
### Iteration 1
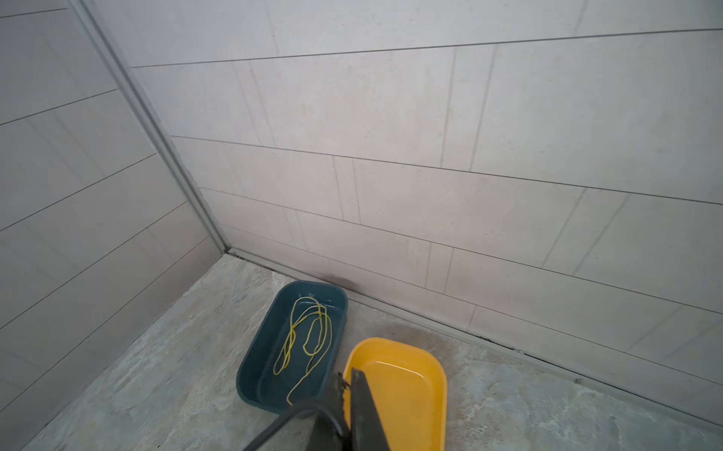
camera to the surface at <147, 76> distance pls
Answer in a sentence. The surface at <147, 76> has a depth from the camera of 51.7 cm.
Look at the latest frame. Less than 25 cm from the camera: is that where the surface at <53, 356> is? No.

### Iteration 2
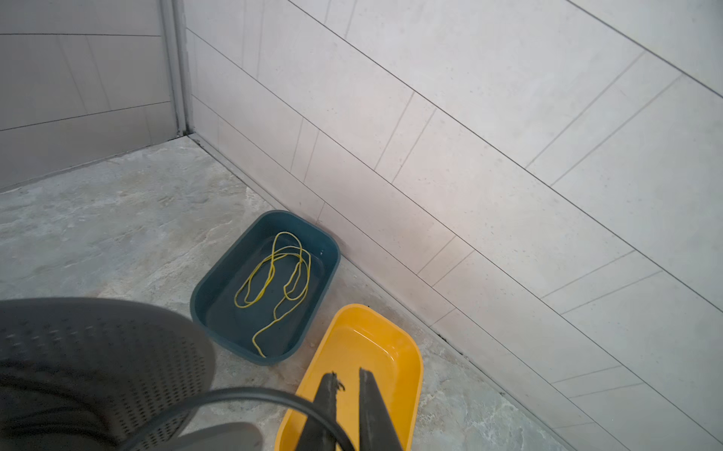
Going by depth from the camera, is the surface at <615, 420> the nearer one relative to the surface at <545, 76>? No.
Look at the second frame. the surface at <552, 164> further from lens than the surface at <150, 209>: No.

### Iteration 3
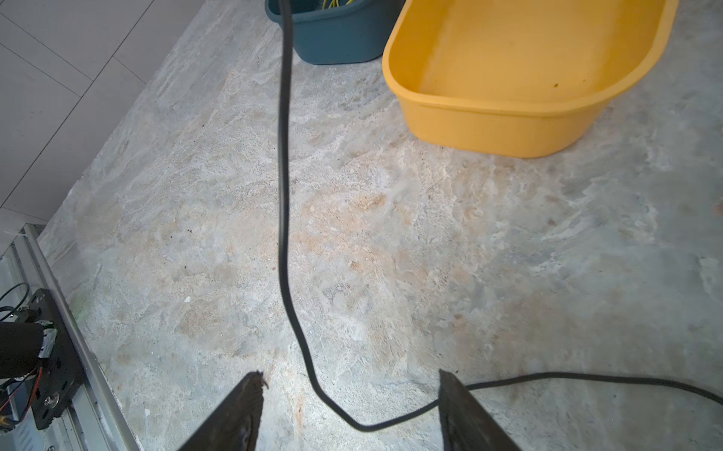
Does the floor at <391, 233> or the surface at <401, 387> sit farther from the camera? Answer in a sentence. Of the floor at <391, 233> and the surface at <401, 387>, the one farther from the camera is the floor at <391, 233>.
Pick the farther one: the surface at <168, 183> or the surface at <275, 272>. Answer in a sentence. Between the surface at <275, 272> and the surface at <168, 183>, the one that lies farther from the camera is the surface at <168, 183>.
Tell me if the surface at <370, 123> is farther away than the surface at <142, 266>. No.
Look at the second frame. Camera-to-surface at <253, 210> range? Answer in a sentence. The distance between the lens and the surface at <253, 210> is 54.2 cm.

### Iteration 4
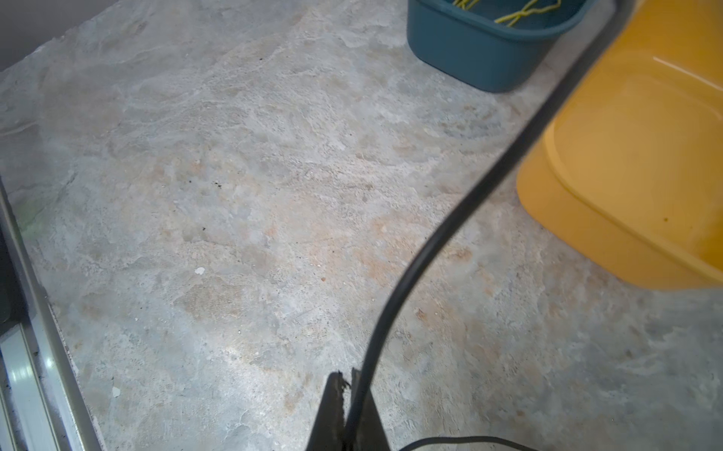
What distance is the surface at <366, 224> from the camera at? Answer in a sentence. The camera sees the surface at <366, 224> at a depth of 23.9 cm.

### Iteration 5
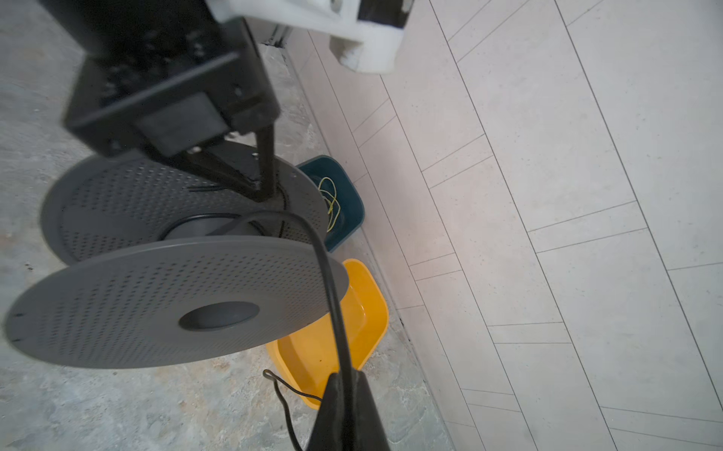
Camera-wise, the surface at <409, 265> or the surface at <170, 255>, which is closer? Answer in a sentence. Of the surface at <170, 255> and the surface at <409, 265>, the one nearer the lens is the surface at <170, 255>.
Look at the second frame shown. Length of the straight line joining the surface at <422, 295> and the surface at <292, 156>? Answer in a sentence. The real-world distance between the surface at <422, 295> and the surface at <292, 156> is approximately 38.4 cm.
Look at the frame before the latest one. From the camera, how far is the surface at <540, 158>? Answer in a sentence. The range from the camera to the surface at <540, 158> is 18.4 cm.
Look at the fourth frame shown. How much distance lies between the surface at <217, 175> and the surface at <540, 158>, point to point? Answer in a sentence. The surface at <540, 158> lies at a distance from the surface at <217, 175> of about 29.1 cm.
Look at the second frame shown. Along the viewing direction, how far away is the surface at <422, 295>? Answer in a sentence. In camera coordinates, the surface at <422, 295> has a depth of 53.3 cm.
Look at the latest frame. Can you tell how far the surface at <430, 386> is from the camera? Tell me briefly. The surface at <430, 386> is at a depth of 68.5 cm.
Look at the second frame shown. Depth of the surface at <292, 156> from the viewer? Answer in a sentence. The z-distance from the camera to the surface at <292, 156> is 52.4 cm.
